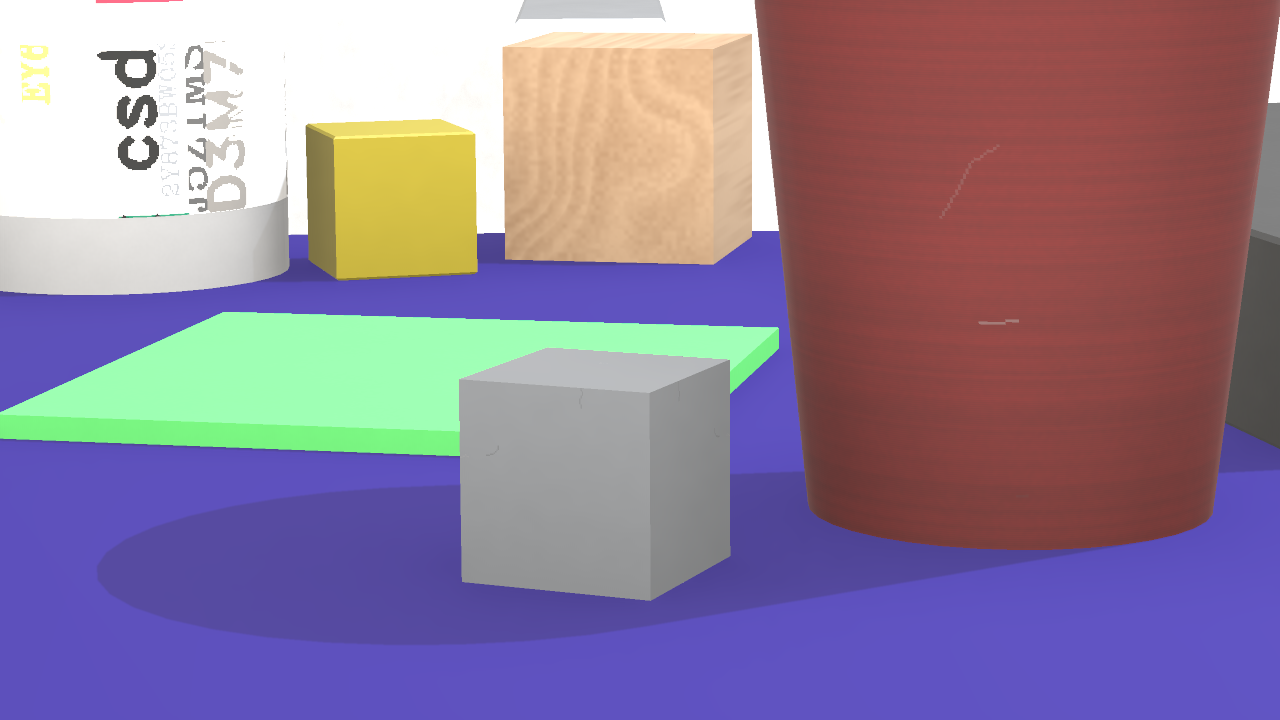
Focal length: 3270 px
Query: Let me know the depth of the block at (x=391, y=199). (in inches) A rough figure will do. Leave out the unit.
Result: 26
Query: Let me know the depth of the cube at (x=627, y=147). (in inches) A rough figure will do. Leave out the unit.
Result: 26
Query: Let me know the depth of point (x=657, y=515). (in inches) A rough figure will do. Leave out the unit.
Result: 15
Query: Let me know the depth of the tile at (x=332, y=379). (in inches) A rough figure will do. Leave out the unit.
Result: 20
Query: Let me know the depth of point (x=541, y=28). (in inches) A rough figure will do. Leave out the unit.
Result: 107
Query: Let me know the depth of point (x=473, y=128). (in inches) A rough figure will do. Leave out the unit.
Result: 138
